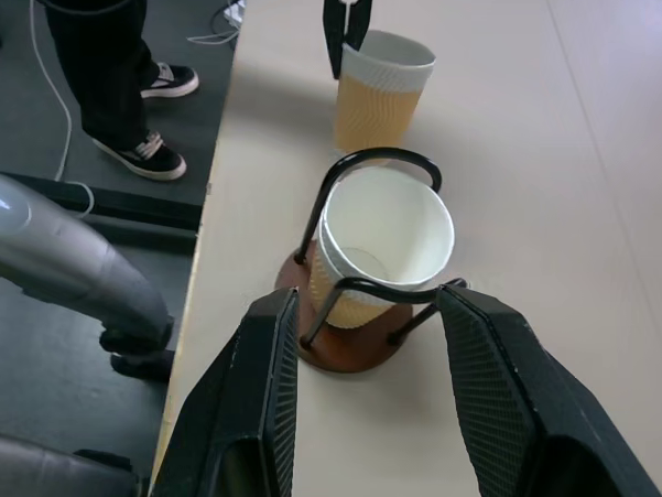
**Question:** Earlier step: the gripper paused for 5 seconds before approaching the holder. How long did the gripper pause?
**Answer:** 5 seconds.

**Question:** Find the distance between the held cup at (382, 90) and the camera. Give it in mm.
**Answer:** Looking through the camera, the held cup at (382, 90) is about 314 millimeters away.

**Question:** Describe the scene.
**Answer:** A paper cup sits in a holder with a round base and black bars on a pale table, between the jaws of a black gripper. Another paper cup is behind it, with a second black gripper at its rim. To the left are grey robot parts and the legs of someone standing on a grey floor.

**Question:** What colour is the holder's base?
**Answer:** Reddish brown.

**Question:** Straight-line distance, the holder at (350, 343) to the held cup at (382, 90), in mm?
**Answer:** Between the holder at (350, 343) and the held cup at (382, 90), the distance is 182 millimeters.

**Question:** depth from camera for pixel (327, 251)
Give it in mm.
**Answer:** In this image, the depth of pixel (327, 251) is roughly 232 millimeters.

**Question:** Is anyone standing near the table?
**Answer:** Yes, a person's legs and shoes are visible beside it.

